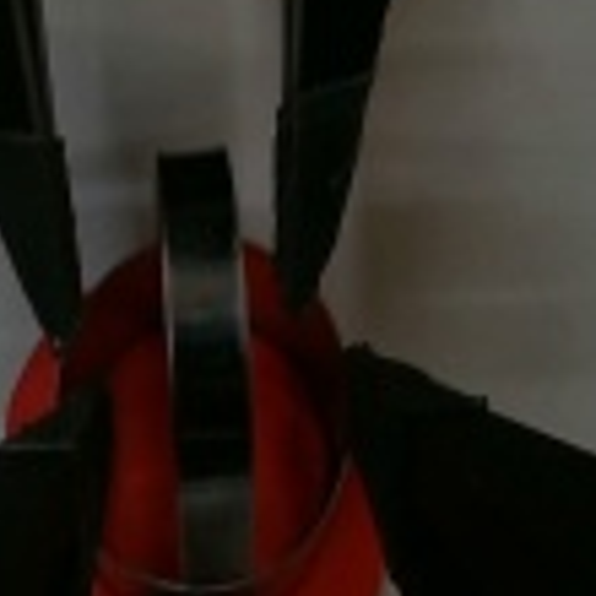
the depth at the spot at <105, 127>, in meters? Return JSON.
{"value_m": 0.215}
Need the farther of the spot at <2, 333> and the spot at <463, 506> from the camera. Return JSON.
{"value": "spot at <2, 333>"}
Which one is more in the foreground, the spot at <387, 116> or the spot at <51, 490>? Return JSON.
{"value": "spot at <51, 490>"}
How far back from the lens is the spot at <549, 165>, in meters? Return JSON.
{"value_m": 0.219}
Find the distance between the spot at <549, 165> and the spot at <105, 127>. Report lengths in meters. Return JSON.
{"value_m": 0.113}
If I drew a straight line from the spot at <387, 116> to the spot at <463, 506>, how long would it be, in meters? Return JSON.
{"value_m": 0.130}
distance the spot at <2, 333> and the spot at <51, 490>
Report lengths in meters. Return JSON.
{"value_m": 0.093}
